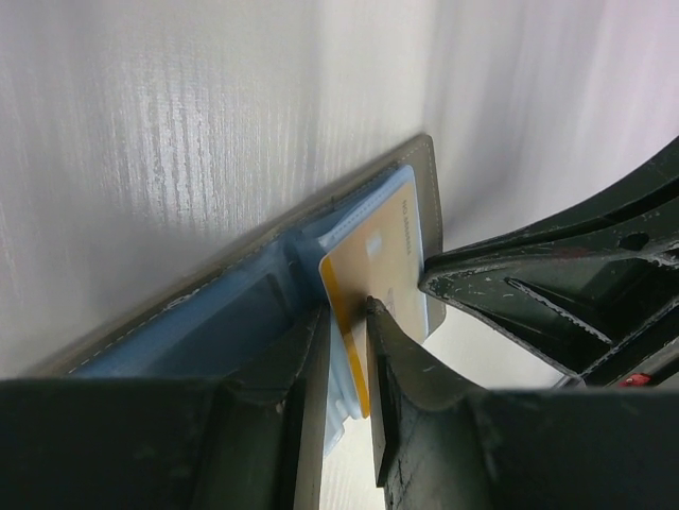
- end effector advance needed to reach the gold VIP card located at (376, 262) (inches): 0.7
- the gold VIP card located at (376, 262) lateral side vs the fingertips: right
